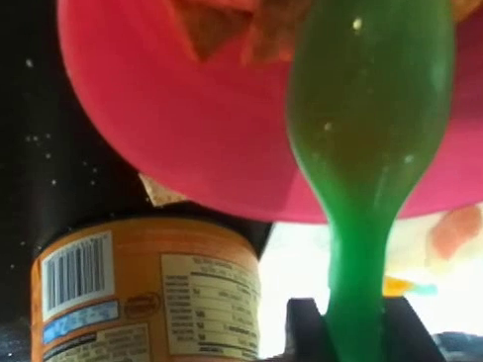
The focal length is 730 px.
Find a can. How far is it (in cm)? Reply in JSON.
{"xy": [147, 279], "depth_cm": 22.9}
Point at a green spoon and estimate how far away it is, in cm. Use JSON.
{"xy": [371, 69], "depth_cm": 13.1}
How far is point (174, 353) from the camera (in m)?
0.22
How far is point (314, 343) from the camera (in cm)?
14.2
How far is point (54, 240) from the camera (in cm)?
25.2
